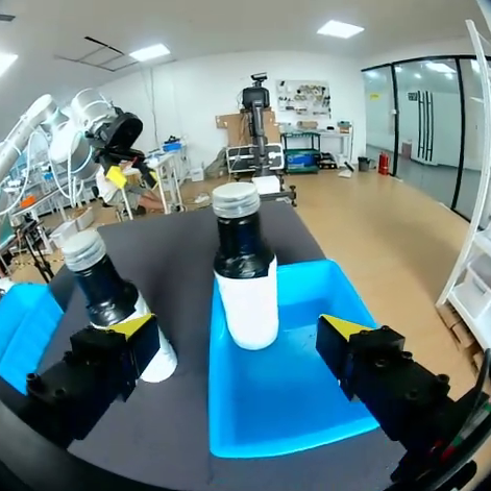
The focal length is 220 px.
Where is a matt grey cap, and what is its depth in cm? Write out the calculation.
Pixel: (237, 200)
Endpoints: (213, 202), (259, 197)
Span in pixels = sqrt((259 - 213)**2 + (202 - 197)**2) = 46 px
Real span ~ 3.8 cm
Depth = focal length * real span / span in pixels = 220 * 3.8 / 46 = 18.2 cm
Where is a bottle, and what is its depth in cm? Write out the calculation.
Pixel: (244, 263)
Endpoints: (214, 267), (276, 265)
Span in pixels = sqrt((276 - 214)**2 + (267 - 265)**2) = 62 px
Real span ~ 6.0 cm
Depth = focal length * real span / span in pixels = 220 * 6.0 / 62 = 21.3 cm
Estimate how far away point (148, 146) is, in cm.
373.7
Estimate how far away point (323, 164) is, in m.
3.791
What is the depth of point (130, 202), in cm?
213.7
